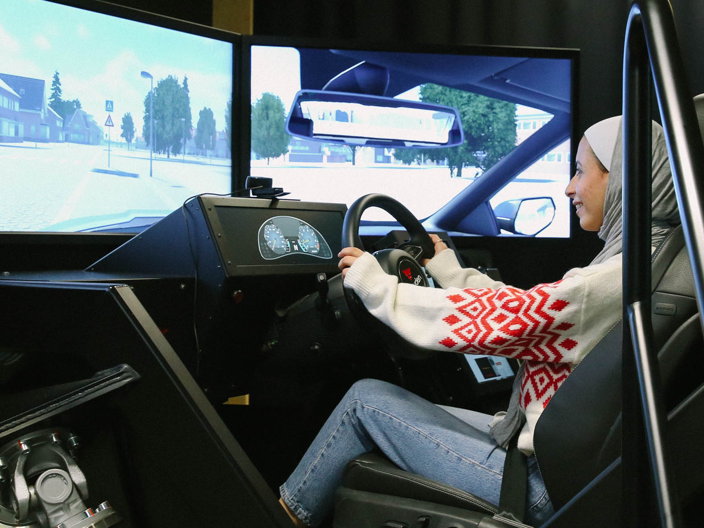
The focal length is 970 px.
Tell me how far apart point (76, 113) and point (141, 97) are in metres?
0.24

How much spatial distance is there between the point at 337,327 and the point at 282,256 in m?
0.19

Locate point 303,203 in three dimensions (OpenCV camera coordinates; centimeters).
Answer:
(-11, -13, 219)

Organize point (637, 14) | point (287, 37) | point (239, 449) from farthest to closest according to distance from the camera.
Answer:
point (287, 37) → point (239, 449) → point (637, 14)

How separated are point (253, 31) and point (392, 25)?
662 millimetres

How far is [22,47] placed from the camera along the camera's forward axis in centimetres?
279

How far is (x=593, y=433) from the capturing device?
5.05 ft

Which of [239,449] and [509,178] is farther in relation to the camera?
[509,178]

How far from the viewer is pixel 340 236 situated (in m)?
2.27

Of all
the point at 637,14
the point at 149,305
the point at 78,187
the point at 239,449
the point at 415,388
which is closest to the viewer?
the point at 637,14

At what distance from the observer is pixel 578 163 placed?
2.19 m

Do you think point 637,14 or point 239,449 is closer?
point 637,14

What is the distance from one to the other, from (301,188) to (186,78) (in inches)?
21.8

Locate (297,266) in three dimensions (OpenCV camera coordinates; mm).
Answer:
(-113, 5, 2068)

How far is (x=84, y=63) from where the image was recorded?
2944mm

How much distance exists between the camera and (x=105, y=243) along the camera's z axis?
3.03 meters

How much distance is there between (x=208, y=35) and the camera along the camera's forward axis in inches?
131

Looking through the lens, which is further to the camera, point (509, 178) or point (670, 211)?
point (509, 178)

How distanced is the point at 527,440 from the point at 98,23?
75.4 inches

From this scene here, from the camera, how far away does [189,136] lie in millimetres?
3303

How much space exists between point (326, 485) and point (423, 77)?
77.8 inches

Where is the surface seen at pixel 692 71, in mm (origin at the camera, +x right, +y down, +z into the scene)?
(1219, -690, 3398)

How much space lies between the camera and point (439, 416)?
198 cm
